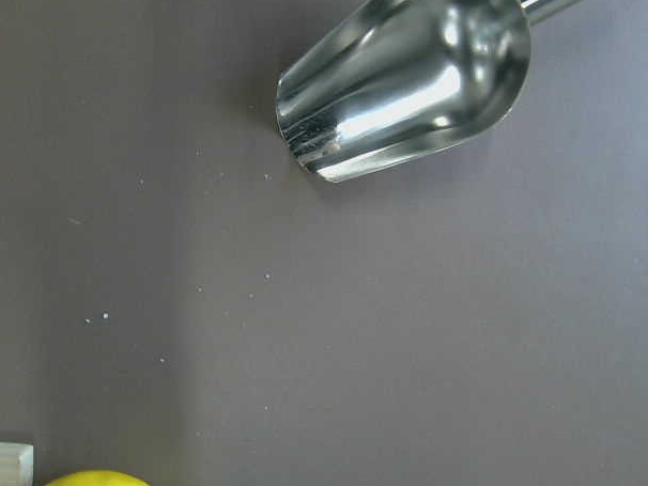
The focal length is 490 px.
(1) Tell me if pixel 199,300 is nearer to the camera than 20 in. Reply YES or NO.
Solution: YES.
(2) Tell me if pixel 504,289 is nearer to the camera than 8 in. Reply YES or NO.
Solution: NO.
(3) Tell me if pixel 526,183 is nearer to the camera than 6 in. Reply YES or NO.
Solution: NO.
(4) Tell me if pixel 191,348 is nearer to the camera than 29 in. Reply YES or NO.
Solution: YES.
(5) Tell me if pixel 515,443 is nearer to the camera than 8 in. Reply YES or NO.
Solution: NO.
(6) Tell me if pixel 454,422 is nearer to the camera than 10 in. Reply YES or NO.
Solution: NO.
